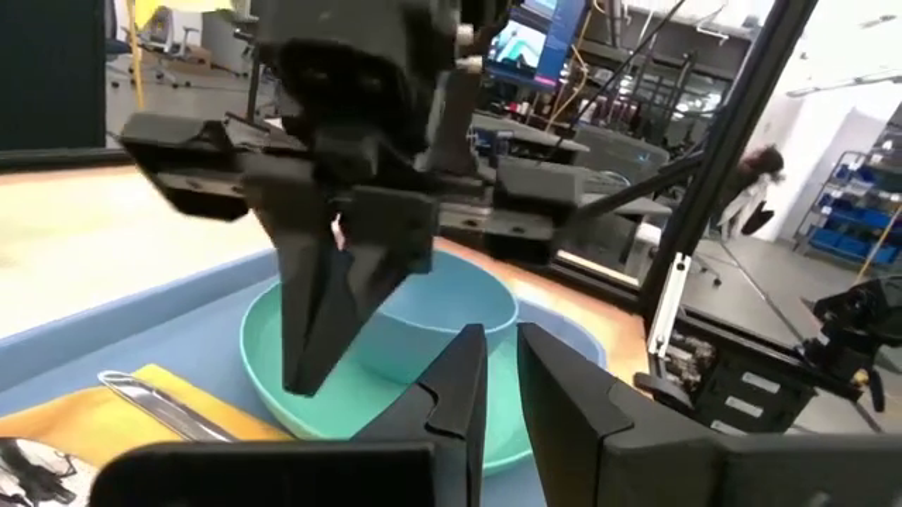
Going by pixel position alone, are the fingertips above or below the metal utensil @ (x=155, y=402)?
Above
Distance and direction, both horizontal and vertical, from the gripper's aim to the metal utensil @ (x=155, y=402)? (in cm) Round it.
19 cm left, 12 cm down
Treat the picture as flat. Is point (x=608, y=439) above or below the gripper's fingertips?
Below
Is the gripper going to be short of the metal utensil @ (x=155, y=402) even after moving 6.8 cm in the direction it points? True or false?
True
